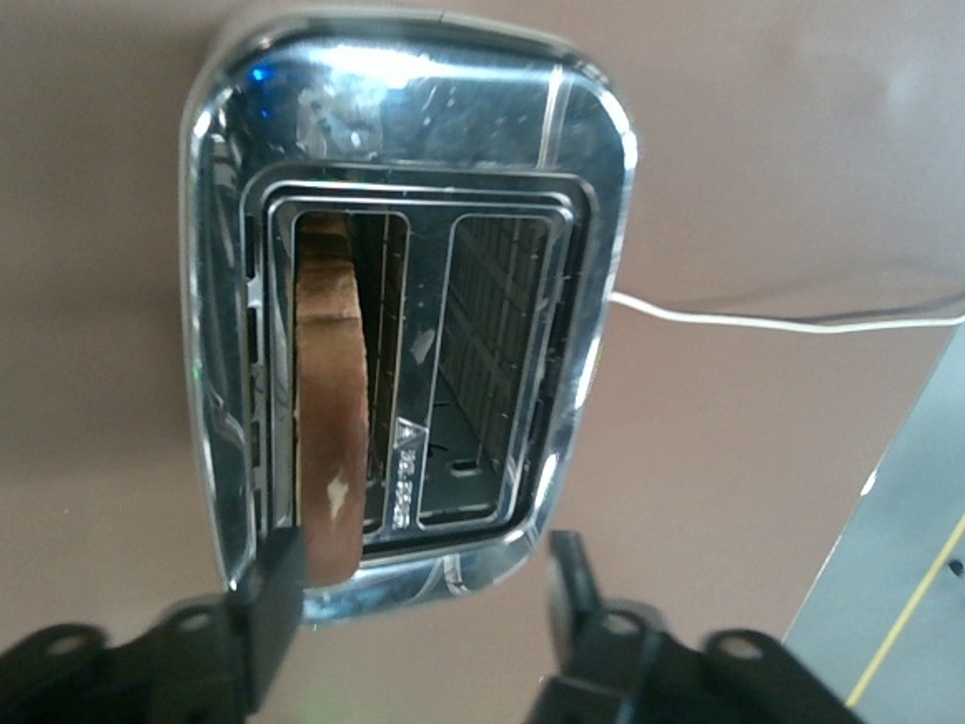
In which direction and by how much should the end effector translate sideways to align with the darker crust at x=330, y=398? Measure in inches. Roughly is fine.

left by 1

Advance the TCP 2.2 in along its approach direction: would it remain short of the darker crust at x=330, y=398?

No

